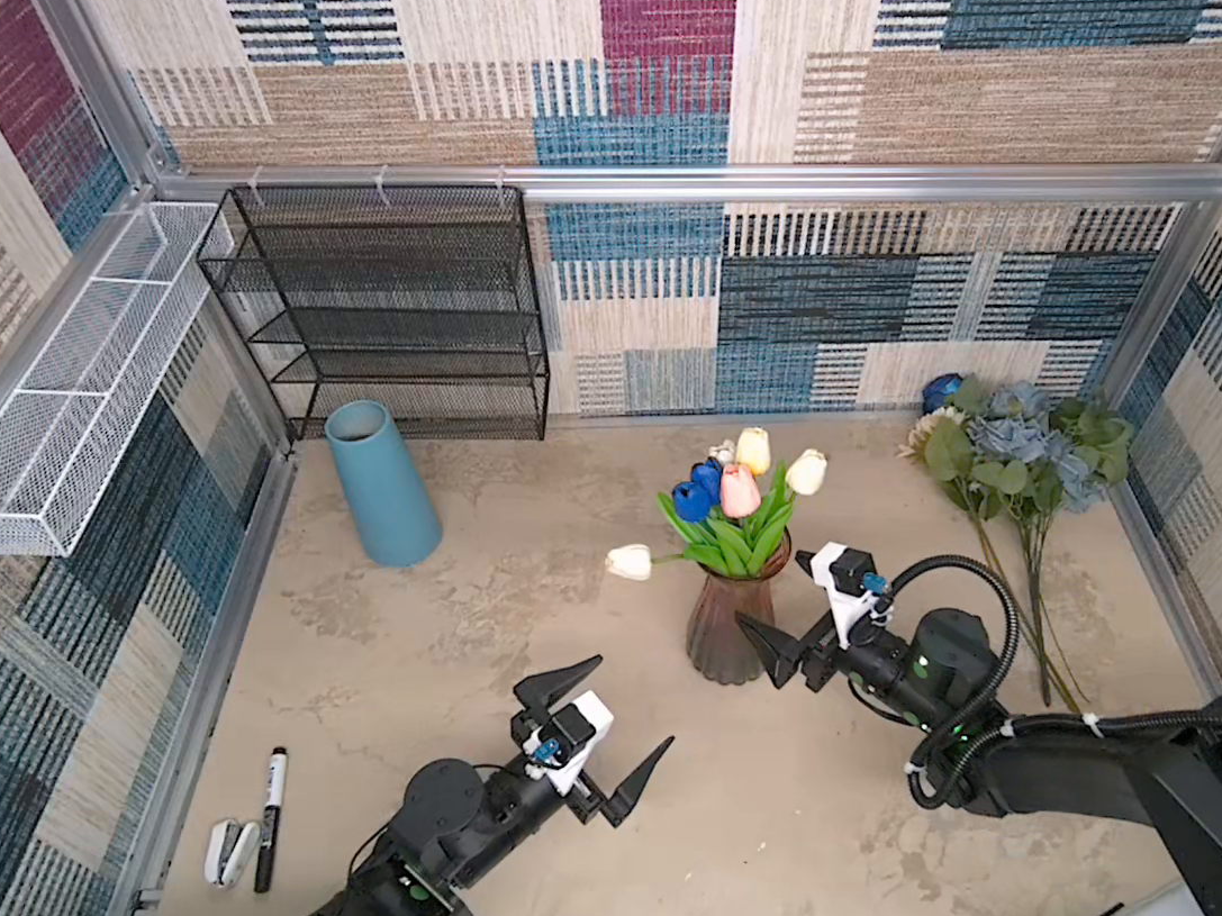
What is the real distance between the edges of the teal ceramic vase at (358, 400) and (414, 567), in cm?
23.3
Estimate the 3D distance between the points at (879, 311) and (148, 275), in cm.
88.4
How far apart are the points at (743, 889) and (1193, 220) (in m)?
0.933
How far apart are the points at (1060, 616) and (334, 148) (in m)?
1.001
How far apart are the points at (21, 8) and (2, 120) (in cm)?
12.2
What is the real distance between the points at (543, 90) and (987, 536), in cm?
75.5
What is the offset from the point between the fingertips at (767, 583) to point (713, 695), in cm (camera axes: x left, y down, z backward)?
4.7, 13.6, -11.1
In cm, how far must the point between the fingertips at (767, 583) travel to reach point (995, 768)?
27.3
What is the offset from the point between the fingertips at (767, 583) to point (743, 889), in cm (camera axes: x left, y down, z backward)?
2.4, 30.1, 0.7
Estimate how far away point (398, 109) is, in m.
0.914
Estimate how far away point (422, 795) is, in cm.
61.3
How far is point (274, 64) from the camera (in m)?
0.872
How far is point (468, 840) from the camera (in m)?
0.617
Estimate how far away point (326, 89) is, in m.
0.891
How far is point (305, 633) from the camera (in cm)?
102.0
